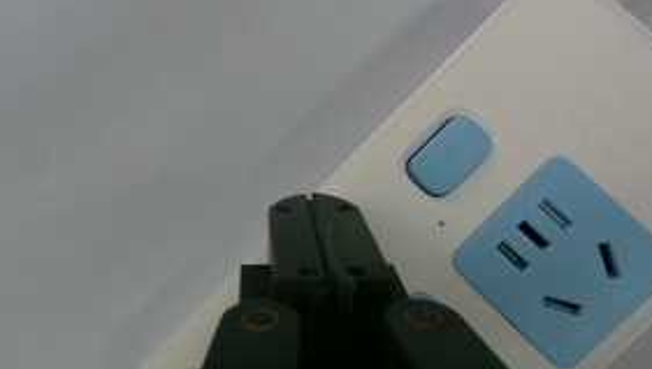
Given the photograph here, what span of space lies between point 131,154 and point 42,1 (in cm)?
6.0

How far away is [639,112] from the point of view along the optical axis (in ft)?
0.384

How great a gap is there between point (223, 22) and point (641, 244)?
123mm

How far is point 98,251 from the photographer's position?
0.481 feet

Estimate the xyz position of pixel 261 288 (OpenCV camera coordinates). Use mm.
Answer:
(-11, 18, 84)

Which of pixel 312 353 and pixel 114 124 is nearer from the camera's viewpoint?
pixel 312 353

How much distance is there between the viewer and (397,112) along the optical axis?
11.9 cm

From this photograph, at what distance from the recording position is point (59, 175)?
150mm

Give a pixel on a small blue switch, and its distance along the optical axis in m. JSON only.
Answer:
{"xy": [448, 154], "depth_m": 0.116}

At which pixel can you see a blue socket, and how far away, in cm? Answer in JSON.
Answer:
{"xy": [562, 261], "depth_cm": 11.4}

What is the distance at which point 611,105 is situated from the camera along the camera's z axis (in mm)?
117

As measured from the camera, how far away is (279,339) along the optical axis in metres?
0.065

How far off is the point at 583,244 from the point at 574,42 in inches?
1.76

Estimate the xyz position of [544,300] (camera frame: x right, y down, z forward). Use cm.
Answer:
(4.6, 2.5, 11.3)

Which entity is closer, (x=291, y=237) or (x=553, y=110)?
(x=291, y=237)

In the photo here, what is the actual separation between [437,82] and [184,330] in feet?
0.270

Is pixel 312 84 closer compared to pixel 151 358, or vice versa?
pixel 151 358

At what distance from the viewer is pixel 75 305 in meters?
0.145

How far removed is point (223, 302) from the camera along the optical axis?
0.115 meters
